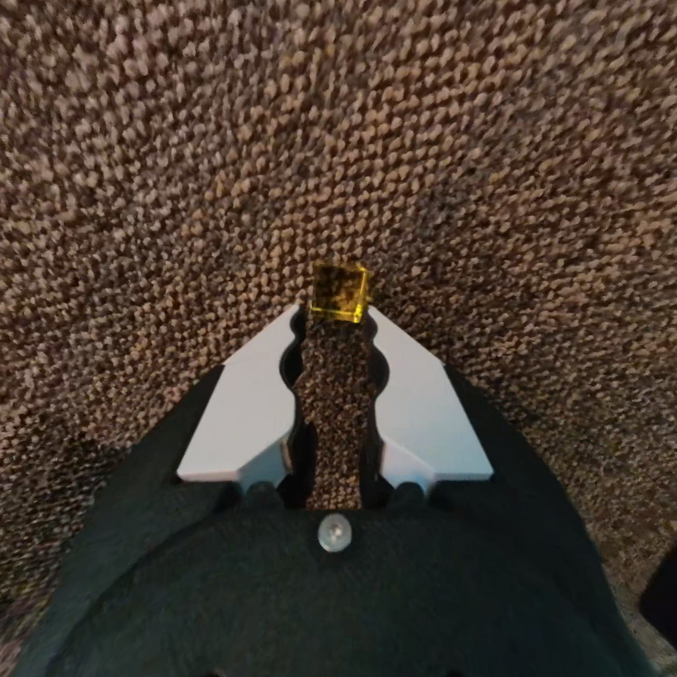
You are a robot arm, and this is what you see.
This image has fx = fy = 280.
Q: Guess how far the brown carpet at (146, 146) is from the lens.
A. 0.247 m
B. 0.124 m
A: B. 0.124 m
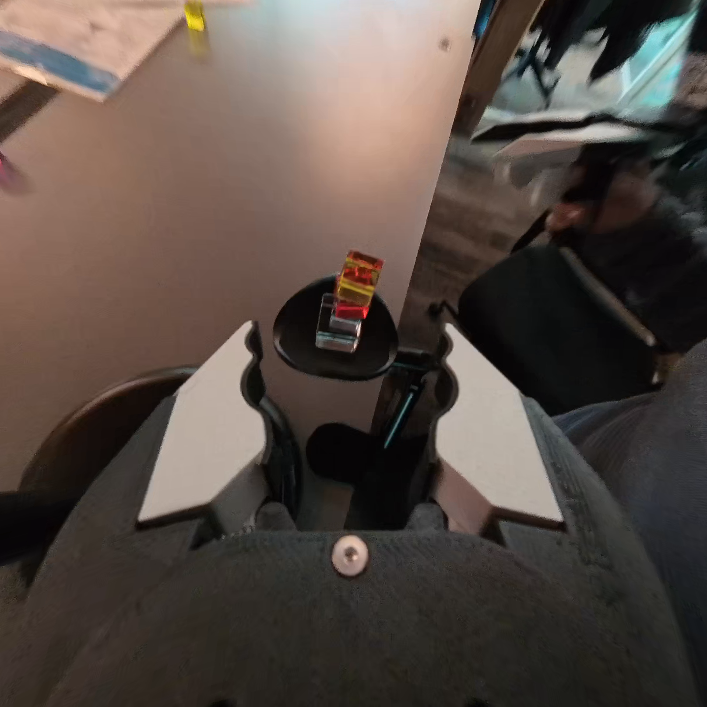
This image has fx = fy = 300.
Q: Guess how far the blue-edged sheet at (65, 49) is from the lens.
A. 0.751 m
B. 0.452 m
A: B. 0.452 m
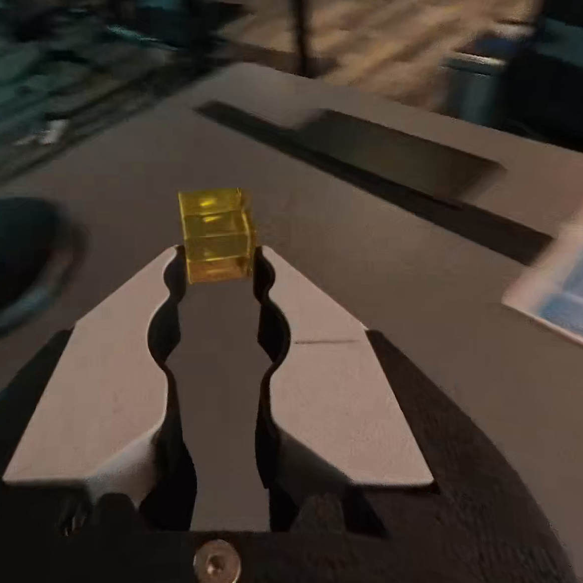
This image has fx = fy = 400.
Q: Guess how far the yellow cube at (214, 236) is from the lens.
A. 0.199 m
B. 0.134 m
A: B. 0.134 m
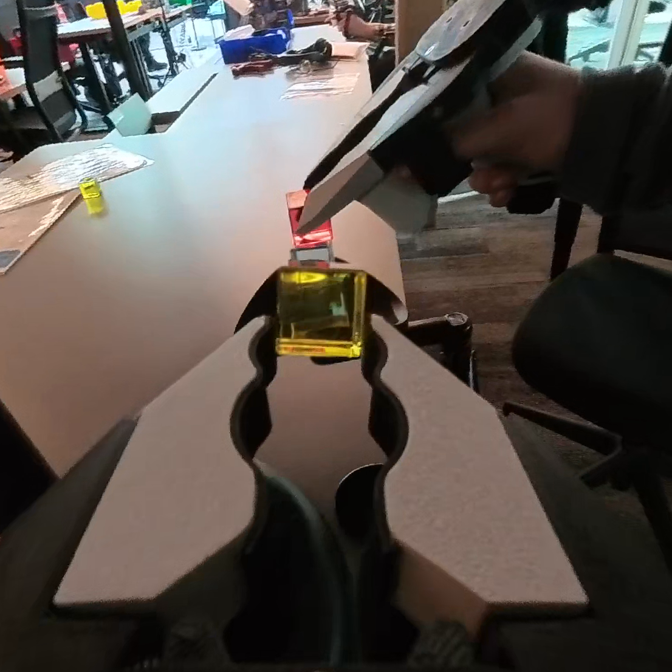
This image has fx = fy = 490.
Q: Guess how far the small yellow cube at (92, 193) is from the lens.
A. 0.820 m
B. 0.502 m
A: A. 0.820 m
